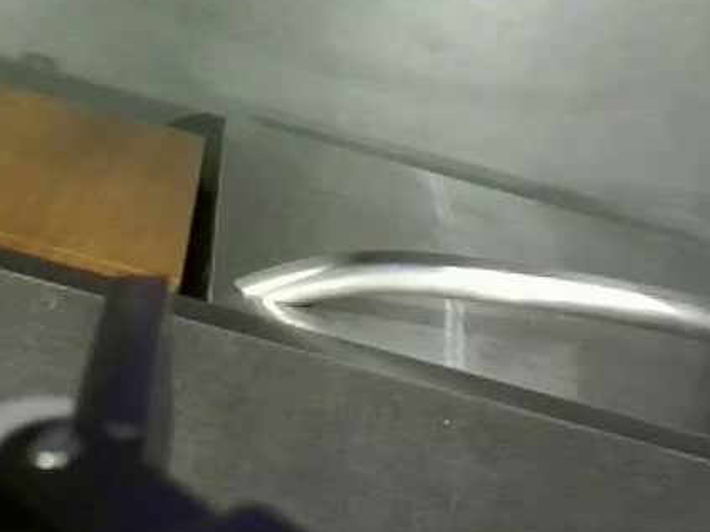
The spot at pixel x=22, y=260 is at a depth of 58 cm.
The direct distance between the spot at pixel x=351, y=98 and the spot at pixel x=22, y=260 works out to 93 cm.
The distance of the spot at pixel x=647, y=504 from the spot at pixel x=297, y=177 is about 92 cm.
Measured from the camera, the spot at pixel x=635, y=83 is 150 cm away.
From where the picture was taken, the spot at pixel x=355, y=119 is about 148 cm away.
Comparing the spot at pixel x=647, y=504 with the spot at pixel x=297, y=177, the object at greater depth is the spot at pixel x=297, y=177.
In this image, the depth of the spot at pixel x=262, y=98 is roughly 146 cm.
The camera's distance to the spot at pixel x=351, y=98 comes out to 147 cm.
